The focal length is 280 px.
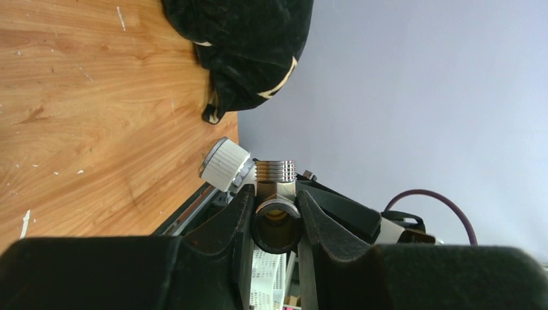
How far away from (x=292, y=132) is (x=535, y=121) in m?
0.602

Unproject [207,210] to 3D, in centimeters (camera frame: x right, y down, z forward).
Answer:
(-15.2, 11.1, 58.8)

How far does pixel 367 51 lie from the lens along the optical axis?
692mm

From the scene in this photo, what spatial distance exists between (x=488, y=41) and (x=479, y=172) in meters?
0.332

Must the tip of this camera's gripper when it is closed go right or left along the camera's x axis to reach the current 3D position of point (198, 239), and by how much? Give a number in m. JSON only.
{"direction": "left", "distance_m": 0.021}

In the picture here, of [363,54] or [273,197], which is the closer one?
[273,197]

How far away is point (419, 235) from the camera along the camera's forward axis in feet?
0.969

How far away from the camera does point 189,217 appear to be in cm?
53.3

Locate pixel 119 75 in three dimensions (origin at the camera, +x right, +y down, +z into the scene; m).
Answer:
(-0.193, -0.100, 0.336)

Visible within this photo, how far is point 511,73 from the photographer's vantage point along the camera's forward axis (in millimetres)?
646

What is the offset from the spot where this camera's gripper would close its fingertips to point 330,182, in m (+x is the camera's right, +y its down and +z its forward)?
(0.156, 0.056, 0.692)

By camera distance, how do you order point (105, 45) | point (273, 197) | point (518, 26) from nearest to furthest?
1. point (273, 197)
2. point (105, 45)
3. point (518, 26)

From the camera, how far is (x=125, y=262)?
32 millimetres

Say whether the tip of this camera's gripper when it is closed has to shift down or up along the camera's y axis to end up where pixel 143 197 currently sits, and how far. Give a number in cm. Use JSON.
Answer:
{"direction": "down", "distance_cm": 3.8}

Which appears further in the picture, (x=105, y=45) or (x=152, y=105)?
(x=152, y=105)

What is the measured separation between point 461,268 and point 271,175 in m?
0.100

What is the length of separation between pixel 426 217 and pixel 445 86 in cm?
38.3

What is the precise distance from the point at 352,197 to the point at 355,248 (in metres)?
0.803

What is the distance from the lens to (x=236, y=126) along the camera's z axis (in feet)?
2.444

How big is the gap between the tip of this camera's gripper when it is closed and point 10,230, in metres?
0.242

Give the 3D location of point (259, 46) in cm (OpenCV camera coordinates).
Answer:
(-3.3, -18.7, 46.8)

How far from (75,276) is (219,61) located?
51.9cm

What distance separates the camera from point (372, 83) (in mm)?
717

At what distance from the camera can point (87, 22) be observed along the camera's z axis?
11.32 inches

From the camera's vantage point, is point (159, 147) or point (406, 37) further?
point (406, 37)

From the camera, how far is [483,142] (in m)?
0.713

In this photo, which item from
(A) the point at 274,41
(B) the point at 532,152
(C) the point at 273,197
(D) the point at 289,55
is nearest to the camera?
(C) the point at 273,197
